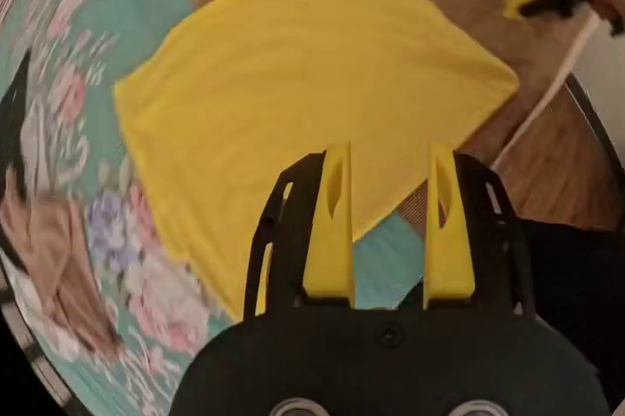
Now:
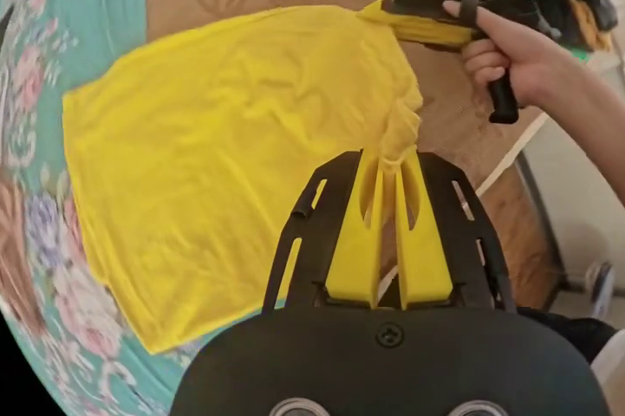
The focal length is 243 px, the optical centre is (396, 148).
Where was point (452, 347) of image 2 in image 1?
on the gripper
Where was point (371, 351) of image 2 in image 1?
on the gripper
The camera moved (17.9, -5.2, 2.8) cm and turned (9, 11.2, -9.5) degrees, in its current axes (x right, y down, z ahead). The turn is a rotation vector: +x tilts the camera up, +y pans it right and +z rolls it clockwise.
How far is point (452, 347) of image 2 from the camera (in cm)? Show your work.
Same point in image 1: it moves with the camera, so can't triangulate
Depth by eye: about 4.3 cm
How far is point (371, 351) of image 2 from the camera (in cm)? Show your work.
Same point in image 1: it moves with the camera, so can't triangulate
Depth by eye: about 4.3 cm
